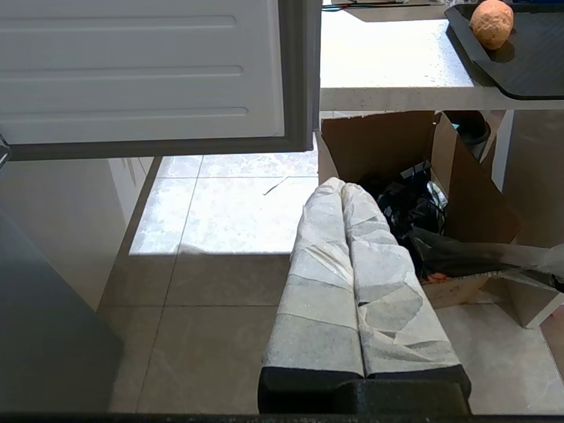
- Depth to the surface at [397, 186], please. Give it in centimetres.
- Looks like 129.2 centimetres.
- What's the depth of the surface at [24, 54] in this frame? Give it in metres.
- 0.409 metres or so.
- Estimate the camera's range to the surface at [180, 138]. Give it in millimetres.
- The camera is 490 millimetres from the surface at [180, 138].
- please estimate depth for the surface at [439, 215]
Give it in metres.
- Roughly 1.256 metres from the viewpoint.
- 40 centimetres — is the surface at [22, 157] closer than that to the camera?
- No
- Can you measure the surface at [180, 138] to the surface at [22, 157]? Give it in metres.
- Roughly 0.206 metres.
